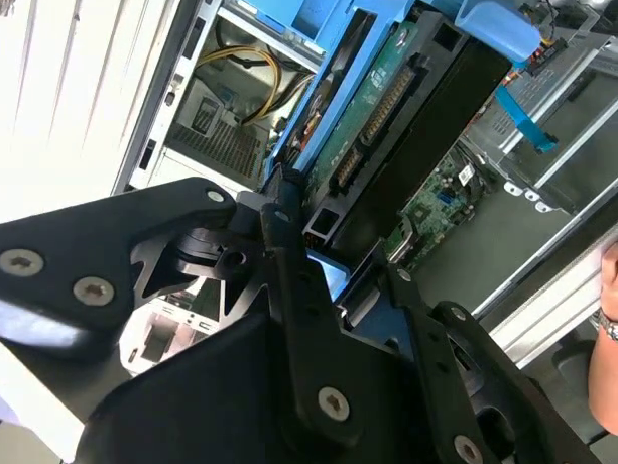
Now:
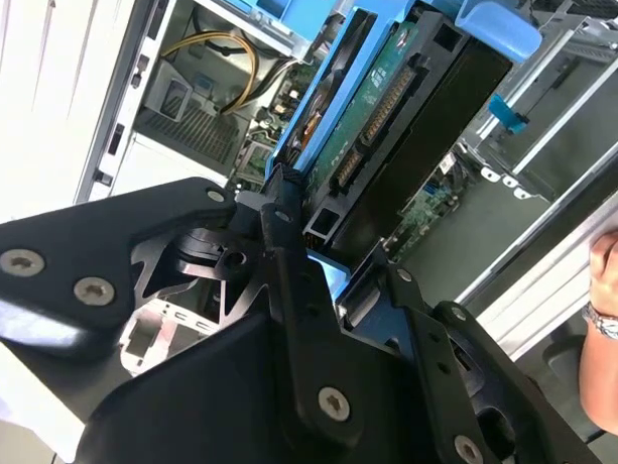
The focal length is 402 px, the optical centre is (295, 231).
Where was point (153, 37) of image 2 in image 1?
[188, 57]
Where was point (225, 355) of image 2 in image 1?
on the gripper
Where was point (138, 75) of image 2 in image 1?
[172, 93]
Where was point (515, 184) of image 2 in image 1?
[537, 197]
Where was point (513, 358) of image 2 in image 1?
[520, 362]
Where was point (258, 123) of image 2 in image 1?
[277, 133]
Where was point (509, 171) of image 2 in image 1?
[531, 186]
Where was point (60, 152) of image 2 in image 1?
[80, 161]
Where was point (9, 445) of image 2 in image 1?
[16, 446]
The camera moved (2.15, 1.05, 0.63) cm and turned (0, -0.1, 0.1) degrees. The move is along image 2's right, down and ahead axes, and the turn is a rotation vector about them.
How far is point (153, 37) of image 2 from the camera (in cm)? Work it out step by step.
In image 1: (188, 57)
Lens distortion: small
Corrected for the turn = (188, 57) rotated by (0, 0.1, -0.1) degrees = (188, 57)
Shift in x = 188 − 153 = 35 px
Pixels from centre = 188 − 295 = -107 px
Depth = (focal length × move right − pixels from centre × move ahead) ÷ shift = (402 × 2.15 − (-107) × 0.63) ÷ 35 = (864.3 − (-67.41)) ÷ 35 = 931.71 ÷ 35 = 26.6 cm
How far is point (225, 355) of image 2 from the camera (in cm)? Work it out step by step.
In image 1: it moves with the camera, so can't triangulate
Estimated depth ≈ 7.1 cm
